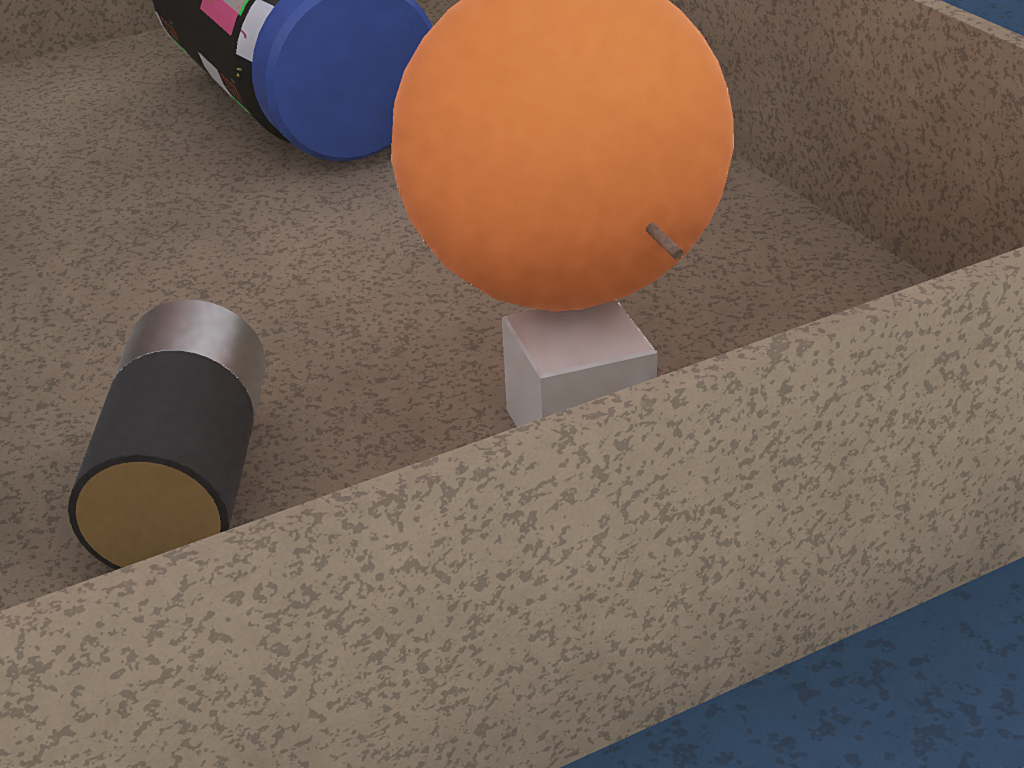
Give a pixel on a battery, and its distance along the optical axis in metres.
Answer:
(170, 435), 0.326 metres

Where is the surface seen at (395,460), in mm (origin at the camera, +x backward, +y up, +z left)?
(-369, -18, 27)

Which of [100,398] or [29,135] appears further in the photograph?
[29,135]

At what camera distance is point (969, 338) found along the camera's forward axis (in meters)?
0.29

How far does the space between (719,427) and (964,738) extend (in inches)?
3.15

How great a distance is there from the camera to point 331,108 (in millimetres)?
480

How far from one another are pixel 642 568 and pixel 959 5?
39.1cm

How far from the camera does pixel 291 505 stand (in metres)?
0.36

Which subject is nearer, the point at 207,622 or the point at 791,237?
the point at 207,622

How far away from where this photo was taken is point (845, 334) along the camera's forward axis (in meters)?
0.27

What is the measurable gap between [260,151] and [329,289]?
0.309 ft

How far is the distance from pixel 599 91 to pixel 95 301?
179mm

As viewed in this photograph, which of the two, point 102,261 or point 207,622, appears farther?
point 102,261

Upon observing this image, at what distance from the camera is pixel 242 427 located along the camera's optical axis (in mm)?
348

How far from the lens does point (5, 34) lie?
57.6 cm

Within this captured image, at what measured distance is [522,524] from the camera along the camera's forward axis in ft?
0.84

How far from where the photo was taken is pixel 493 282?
1.133 ft

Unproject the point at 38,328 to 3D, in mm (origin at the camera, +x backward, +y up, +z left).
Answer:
(-425, 15, 127)
